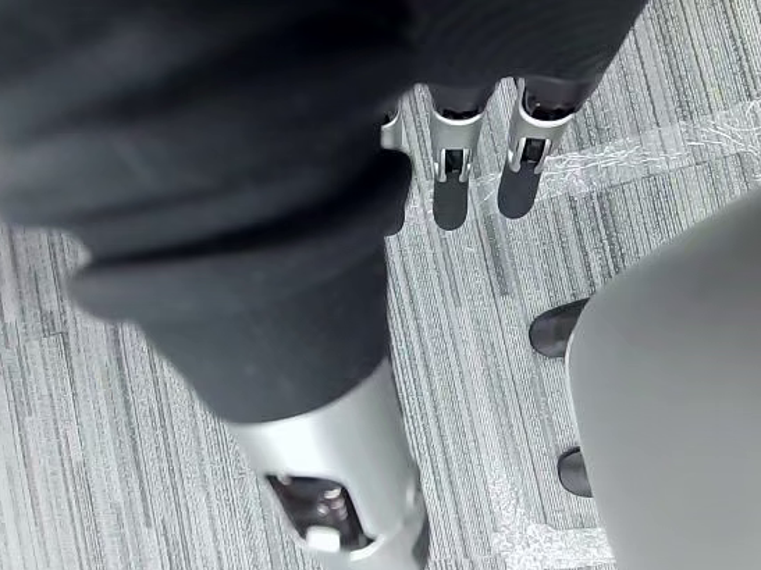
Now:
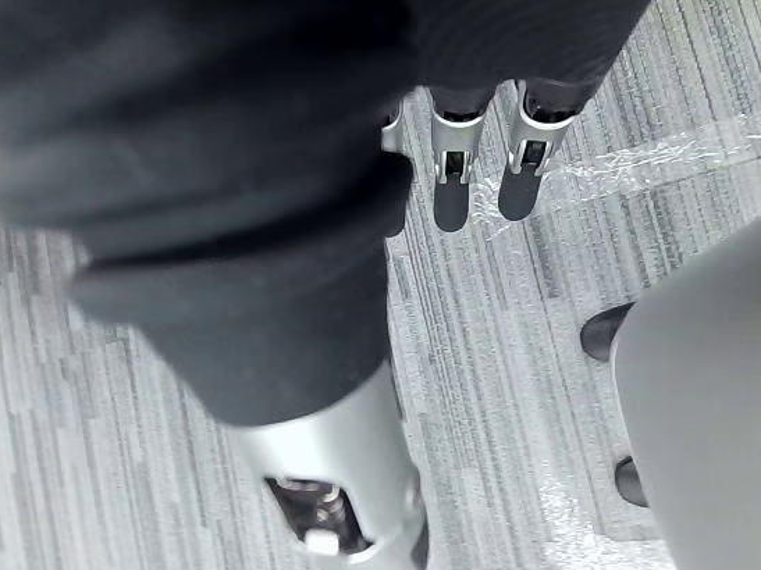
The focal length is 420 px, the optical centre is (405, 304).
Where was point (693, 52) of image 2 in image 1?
[640, 58]
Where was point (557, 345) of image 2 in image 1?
[507, 341]
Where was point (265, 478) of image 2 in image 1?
on the gripper
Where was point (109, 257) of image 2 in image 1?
on the gripper
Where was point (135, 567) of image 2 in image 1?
out of view
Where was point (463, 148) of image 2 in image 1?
on the gripper
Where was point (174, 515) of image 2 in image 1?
[116, 515]
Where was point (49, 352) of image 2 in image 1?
out of view
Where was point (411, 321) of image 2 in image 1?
hidden
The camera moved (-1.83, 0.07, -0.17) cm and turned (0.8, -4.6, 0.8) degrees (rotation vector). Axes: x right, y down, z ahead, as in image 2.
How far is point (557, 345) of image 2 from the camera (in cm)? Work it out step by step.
Match in image 1: (507, 341)
Lens distortion: small
Corrected for the turn = (507, 341) rotated by (-0.8, 4.6, -0.8) degrees = (544, 346)
Shift in x = 544 − 557 = -13 px
Pixels from centre = 544 − 405 = 139 px
Depth = (focal length × move right − pixels from centre × move ahead) ÷ shift = (420 × (-1.83) − 139 × (-0.17)) ÷ (-13) = (-768.6 − (-23.63)) ÷ (-13) = -744.97 ÷ (-13) = 57.3 cm
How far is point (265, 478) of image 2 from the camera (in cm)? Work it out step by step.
Match in image 1: it moves with the camera, so can't triangulate
Estimated depth ≈ 5.5 cm
